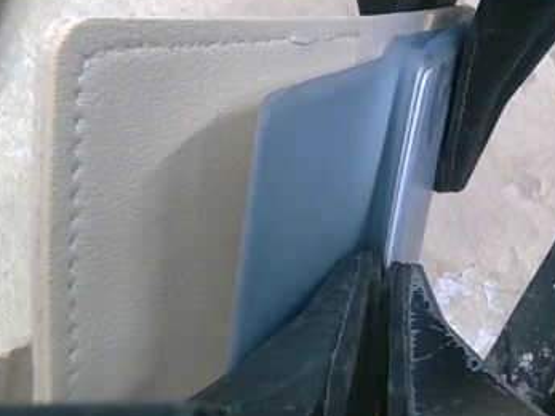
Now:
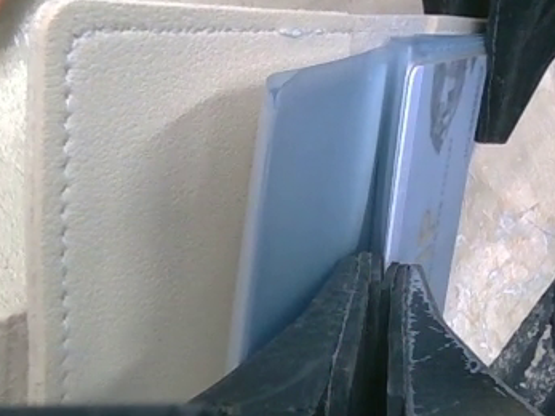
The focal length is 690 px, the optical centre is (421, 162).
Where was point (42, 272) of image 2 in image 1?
moved
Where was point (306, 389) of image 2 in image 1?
on the gripper
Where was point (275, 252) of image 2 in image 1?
moved
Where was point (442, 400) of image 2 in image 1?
on the gripper
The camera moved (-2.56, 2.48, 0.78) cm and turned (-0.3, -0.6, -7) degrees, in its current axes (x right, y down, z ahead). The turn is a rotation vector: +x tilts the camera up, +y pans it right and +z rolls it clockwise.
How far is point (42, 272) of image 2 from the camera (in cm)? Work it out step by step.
Same point in image 1: it moved, so can't triangulate
Depth by eye ≈ 9.6 cm
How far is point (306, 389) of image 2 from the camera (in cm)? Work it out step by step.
Same point in image 1: it moves with the camera, so can't triangulate
Depth by eye ≈ 7.9 cm
